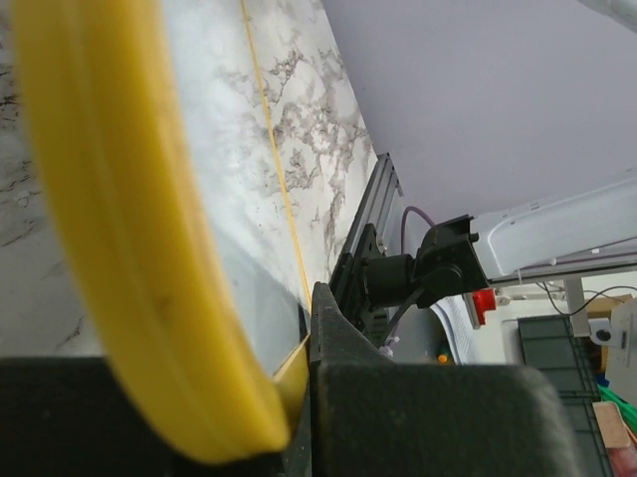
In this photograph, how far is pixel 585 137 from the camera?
2.022 feet

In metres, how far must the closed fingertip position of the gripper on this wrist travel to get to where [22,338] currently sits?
0.116

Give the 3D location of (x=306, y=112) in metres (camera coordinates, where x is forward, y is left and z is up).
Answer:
(0.440, 0.017, 0.148)

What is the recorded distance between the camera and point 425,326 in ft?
2.450

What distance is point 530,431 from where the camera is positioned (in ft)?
0.103

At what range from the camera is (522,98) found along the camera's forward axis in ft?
1.978

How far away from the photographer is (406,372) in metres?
0.035

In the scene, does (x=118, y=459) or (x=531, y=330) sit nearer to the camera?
(x=118, y=459)

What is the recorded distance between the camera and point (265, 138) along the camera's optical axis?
1.153 feet

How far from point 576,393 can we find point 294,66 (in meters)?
2.200

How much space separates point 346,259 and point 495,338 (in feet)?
7.991

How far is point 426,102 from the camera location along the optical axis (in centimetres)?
64.0

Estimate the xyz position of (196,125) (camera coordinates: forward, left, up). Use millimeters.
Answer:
(275, 88, 83)

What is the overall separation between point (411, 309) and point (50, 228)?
0.590m

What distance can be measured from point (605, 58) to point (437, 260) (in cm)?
41.4

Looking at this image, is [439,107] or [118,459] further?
[439,107]

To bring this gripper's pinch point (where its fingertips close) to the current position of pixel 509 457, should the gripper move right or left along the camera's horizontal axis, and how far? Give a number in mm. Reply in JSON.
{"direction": "right", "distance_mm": 21}

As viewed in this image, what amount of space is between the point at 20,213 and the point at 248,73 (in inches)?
9.34

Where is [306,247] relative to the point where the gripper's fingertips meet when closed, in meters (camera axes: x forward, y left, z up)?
(0.237, 0.009, 0.014)

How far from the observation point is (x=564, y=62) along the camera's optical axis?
22.02 inches

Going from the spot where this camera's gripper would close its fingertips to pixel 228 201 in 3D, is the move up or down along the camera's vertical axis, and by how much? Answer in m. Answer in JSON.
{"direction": "up", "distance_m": 0.050}

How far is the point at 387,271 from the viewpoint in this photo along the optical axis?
461mm

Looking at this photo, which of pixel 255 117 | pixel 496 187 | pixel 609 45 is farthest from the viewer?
pixel 496 187

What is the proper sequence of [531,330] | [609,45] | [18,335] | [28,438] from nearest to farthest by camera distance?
[28,438] < [18,335] < [609,45] < [531,330]

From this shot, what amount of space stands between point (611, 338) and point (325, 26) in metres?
0.773

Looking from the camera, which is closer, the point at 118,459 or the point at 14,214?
the point at 118,459

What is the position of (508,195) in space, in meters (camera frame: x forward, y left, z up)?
(0.709, -0.342, 0.088)
